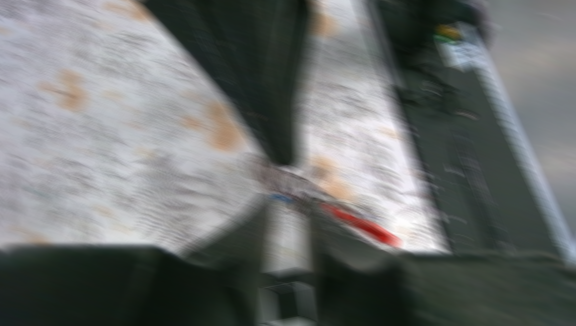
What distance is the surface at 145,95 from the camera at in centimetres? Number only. 44.3
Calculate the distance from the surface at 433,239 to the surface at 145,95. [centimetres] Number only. 44.7
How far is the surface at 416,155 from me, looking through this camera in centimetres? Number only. 37.1
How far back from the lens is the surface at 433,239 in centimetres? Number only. 34.4
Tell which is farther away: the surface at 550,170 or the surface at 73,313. surface at 550,170
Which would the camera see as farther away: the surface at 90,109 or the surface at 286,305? surface at 90,109
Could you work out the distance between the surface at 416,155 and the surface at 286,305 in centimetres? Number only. 24.0
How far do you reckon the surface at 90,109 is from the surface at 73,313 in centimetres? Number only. 51.9
